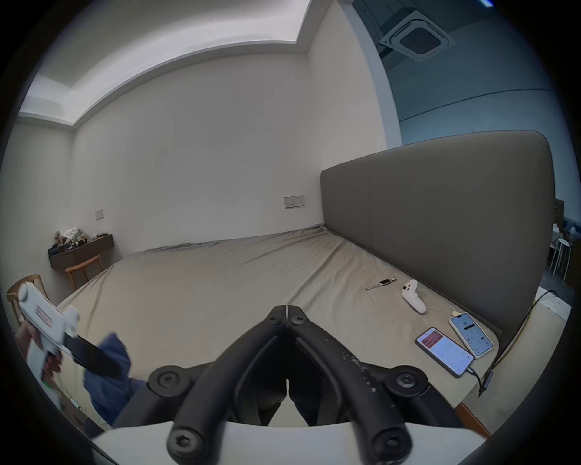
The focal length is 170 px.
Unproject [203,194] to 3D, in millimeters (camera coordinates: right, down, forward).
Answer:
(-750, -328, 1334)

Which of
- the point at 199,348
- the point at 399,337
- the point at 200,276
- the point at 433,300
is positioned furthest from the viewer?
the point at 200,276

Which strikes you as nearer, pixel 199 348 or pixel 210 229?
pixel 199 348

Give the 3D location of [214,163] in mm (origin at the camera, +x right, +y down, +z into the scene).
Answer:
(-645, -587, 1294)

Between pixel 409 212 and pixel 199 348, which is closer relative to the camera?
pixel 199 348

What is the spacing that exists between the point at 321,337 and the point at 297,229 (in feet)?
4.859

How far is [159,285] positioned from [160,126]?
56.41 inches

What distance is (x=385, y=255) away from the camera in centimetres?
71.6

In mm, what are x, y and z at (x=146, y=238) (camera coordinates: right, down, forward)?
(-1408, 53, 1299)

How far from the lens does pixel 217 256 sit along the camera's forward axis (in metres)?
1.068

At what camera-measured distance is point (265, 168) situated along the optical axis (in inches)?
54.35

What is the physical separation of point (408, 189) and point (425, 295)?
1.239 feet

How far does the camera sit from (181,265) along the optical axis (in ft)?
3.091

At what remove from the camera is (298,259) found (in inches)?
35.36

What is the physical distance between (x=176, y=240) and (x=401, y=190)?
5.580ft

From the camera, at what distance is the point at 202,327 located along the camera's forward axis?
1.439 feet

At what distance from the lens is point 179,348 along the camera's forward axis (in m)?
0.340

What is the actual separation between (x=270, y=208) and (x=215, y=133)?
83.6 cm

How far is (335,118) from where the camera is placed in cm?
106.0

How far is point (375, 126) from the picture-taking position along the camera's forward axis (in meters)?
0.688

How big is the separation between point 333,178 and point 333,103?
592 mm

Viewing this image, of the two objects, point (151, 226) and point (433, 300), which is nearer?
point (433, 300)

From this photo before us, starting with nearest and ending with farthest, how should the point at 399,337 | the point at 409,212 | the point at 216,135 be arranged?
the point at 399,337, the point at 409,212, the point at 216,135
